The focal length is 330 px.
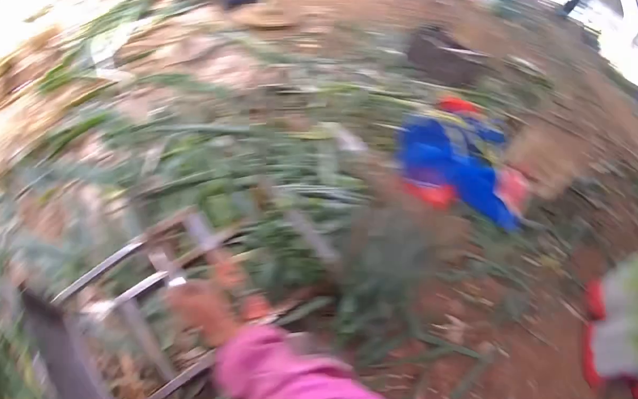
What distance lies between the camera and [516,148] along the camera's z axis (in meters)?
1.517

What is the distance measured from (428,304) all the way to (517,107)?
1527 mm

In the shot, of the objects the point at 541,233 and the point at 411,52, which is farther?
the point at 411,52

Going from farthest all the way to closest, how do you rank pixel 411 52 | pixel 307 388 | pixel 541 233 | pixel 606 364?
1. pixel 411 52
2. pixel 541 233
3. pixel 606 364
4. pixel 307 388

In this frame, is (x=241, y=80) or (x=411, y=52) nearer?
(x=241, y=80)

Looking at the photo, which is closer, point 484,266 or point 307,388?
point 307,388

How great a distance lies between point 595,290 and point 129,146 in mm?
2019

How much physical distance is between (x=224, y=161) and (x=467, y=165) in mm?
969

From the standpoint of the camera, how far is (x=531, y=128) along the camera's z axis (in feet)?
5.332

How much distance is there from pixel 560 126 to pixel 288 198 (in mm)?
1932

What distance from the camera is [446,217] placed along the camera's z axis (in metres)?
1.115

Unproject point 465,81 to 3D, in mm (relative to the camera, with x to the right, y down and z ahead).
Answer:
(914, -773, 1850)

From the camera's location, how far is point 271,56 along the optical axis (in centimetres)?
153.7

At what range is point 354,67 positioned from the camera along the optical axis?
167.5 centimetres

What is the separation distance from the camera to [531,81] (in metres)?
2.167

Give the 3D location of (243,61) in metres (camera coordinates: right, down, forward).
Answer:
(-0.394, -0.664, 1.476)

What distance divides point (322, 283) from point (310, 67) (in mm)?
1164

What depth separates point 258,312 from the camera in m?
0.690

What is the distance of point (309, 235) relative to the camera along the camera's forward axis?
83.7 centimetres

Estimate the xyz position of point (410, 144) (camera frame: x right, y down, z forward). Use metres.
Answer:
(0.369, -0.228, 1.286)

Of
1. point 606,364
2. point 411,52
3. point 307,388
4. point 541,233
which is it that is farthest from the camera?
point 411,52

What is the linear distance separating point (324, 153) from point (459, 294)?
0.706m

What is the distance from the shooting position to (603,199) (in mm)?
1562
